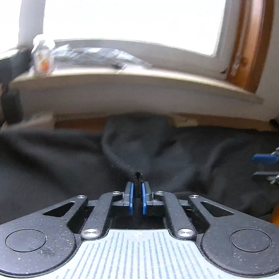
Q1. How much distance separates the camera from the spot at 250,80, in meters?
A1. About 0.435 m.

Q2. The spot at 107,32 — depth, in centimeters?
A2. About 38.8 cm.

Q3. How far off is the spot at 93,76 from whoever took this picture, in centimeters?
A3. About 30.4 cm.

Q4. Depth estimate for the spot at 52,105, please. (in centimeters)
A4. About 35.4 cm.

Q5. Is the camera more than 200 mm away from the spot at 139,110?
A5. Yes.

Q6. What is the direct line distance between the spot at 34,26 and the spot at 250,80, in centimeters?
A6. About 70.1 cm.

